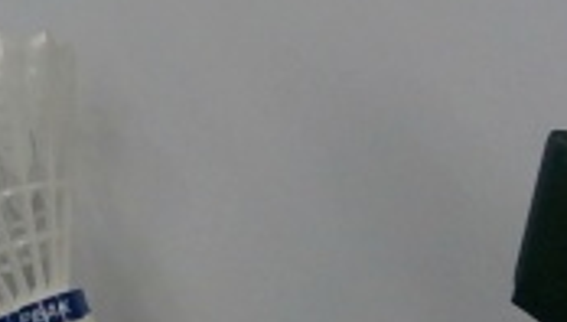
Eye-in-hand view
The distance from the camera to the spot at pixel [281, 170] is 8.5 in.
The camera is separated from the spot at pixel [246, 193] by 8.2 in.
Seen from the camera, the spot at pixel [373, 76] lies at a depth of 9.7 in.
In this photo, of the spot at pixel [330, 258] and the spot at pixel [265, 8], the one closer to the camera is the spot at pixel [330, 258].
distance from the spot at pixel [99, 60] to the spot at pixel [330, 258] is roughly 3.7 in
